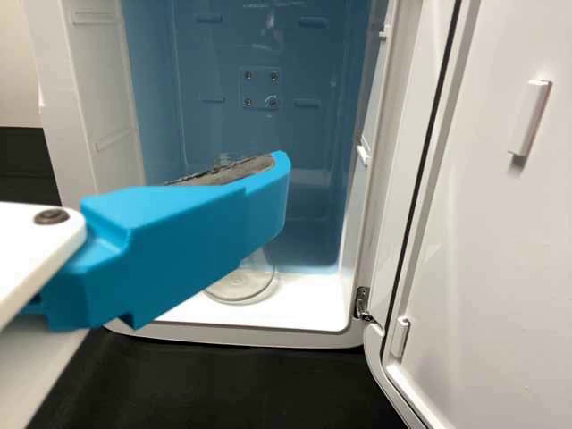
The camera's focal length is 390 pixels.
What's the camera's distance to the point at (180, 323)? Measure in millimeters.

359

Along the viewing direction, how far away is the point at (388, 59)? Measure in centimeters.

25.4

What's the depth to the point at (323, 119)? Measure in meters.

0.457

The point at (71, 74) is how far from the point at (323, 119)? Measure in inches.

10.7

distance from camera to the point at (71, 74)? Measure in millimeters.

264

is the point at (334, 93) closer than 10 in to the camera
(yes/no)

no

